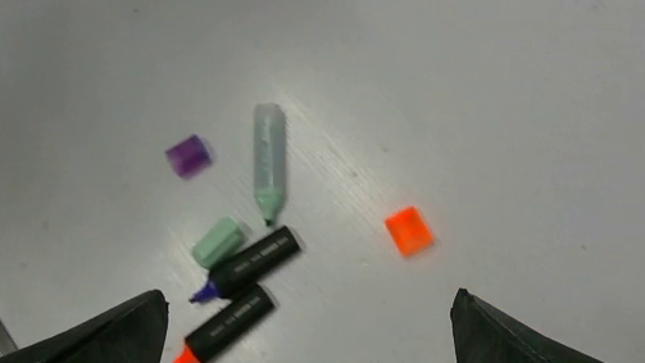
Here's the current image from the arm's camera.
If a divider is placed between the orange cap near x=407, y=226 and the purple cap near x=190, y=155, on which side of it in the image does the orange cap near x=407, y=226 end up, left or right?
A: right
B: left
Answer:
A
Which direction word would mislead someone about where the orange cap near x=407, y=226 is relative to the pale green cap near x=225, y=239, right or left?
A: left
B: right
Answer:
A
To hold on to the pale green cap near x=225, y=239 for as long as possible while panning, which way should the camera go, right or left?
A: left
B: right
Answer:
A
